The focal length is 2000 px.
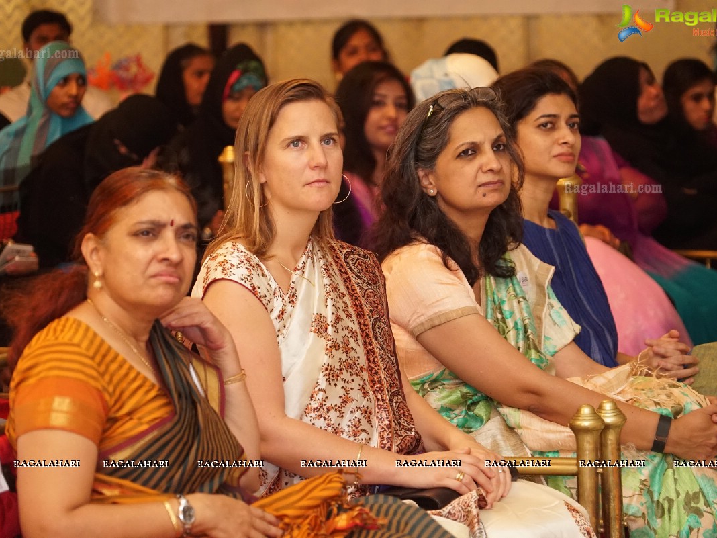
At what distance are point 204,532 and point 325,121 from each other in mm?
1481

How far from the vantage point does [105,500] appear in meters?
3.33

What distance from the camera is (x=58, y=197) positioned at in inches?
352

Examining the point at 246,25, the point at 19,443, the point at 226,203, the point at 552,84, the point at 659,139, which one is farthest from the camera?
the point at 246,25

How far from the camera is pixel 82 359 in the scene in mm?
3350

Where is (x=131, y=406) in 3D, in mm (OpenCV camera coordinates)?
(-392, 237, 3456)

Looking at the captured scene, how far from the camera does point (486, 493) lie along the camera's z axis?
4.29 meters

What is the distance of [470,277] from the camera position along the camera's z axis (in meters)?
5.53

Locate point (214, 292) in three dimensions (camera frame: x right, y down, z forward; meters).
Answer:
(-0.31, 0.05, 4.30)

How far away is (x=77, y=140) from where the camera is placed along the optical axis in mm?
9488

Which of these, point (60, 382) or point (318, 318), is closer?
point (60, 382)

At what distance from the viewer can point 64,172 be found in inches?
358

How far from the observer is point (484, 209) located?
5.63m

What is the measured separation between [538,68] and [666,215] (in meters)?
3.65

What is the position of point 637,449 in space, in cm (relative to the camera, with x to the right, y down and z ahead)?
(72, 46, 513)

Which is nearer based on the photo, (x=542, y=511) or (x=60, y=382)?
(x=60, y=382)

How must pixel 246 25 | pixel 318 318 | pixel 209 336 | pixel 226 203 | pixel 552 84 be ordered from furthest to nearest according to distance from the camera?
pixel 246 25
pixel 226 203
pixel 552 84
pixel 318 318
pixel 209 336

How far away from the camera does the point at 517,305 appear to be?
225 inches

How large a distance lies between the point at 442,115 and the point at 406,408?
3.55 feet

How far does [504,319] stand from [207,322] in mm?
1987

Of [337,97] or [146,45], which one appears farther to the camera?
[146,45]

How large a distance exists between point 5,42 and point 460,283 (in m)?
6.33

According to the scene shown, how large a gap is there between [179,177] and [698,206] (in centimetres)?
657
